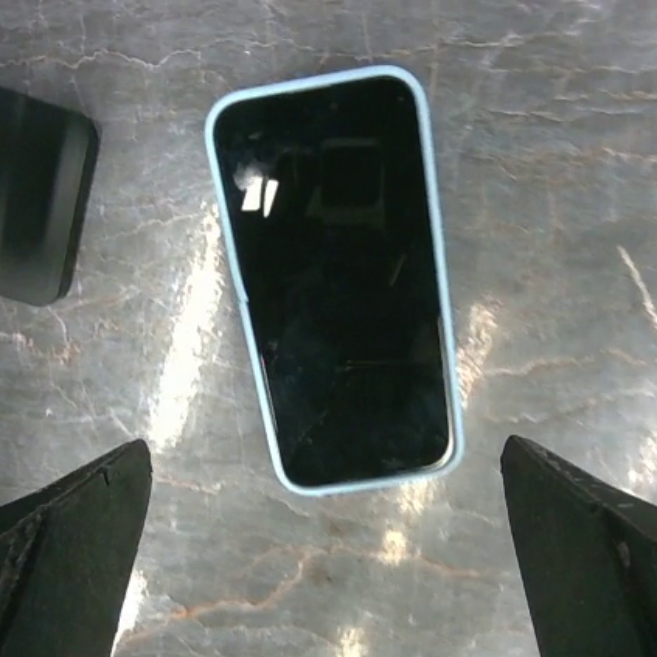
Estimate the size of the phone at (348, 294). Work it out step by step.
Actual size ≈ 15.0 cm
Edge pixels: (308, 77), (384, 485)
Size in the image = sqrt((384 - 308)^2 + (485 - 77)^2) = 415 px
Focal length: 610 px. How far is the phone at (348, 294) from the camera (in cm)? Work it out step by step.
Distance = focal length * actual size / size in the image = 610 * 15.0 / 415 = 22.0 cm
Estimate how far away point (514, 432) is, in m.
0.251
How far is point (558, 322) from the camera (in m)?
0.237
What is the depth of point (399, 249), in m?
0.215
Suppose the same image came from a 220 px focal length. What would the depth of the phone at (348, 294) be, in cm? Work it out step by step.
Distance = focal length * actual size / size in the image = 220 * 15.0 / 415 = 8.0 cm
